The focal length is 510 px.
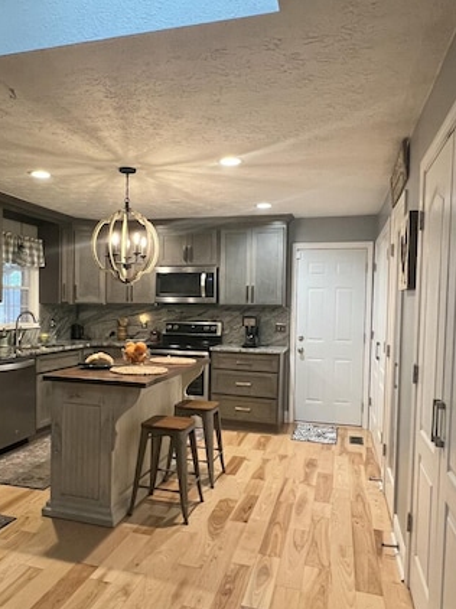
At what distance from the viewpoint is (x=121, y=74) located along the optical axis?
7.63 ft

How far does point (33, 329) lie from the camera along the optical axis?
6.02 m

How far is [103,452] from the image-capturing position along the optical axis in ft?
10.6

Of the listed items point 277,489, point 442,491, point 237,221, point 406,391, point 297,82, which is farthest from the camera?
point 237,221

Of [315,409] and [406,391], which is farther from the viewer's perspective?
[315,409]

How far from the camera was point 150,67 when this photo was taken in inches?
89.4

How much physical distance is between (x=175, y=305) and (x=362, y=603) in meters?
4.51

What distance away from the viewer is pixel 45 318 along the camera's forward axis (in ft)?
20.8

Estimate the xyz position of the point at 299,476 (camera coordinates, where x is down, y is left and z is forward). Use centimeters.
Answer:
(144, -57, 428)

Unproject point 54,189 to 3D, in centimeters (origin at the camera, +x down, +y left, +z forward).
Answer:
(-107, 165, 473)

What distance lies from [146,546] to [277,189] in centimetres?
320

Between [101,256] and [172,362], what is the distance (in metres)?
2.52

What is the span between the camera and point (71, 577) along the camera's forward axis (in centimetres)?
254

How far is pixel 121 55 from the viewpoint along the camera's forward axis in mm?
2149

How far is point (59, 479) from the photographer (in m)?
3.30

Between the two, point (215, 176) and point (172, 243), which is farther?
point (172, 243)

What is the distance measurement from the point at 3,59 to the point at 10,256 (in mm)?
3726

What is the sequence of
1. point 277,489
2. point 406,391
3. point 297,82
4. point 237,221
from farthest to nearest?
point 237,221
point 277,489
point 406,391
point 297,82

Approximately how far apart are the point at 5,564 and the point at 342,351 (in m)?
4.46

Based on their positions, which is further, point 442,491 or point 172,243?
point 172,243

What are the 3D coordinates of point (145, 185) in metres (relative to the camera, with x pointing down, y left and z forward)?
(-1.04, 0.76, 4.55)

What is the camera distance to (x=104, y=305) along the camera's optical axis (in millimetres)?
6657

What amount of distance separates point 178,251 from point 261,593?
4371 mm
